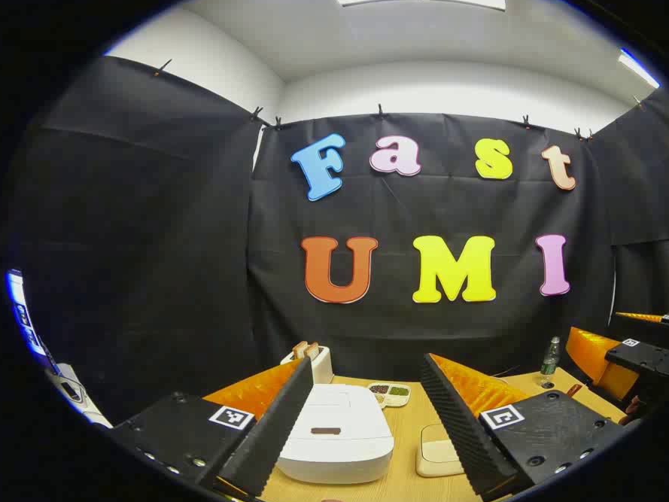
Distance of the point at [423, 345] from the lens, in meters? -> 0.808 meters
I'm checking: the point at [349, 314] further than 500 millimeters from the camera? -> Yes
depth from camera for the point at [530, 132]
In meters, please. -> 0.719 meters
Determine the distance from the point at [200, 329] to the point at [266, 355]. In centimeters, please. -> 35.6 centimeters
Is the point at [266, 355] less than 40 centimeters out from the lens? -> No
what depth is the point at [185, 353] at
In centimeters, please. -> 67.7 centimeters
